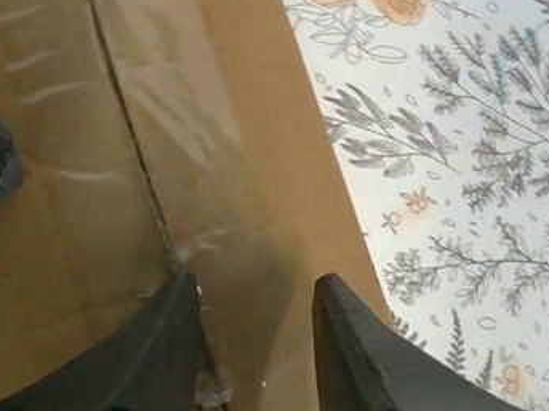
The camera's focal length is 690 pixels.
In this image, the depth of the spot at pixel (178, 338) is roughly 4.5 inches.
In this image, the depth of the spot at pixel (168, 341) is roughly 4.2 inches.
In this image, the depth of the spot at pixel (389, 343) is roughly 4.0 inches.
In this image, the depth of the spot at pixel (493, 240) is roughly 13.2 inches.
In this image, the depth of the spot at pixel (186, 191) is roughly 5.9 inches.
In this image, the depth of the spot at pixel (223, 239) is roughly 6.0 inches.
